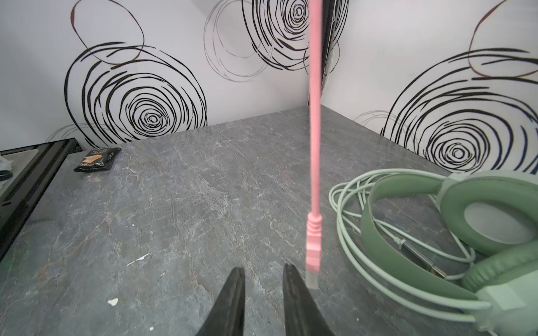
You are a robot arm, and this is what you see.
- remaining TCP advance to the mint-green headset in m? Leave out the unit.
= 0.112
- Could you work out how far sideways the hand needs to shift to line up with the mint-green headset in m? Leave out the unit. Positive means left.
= -0.262
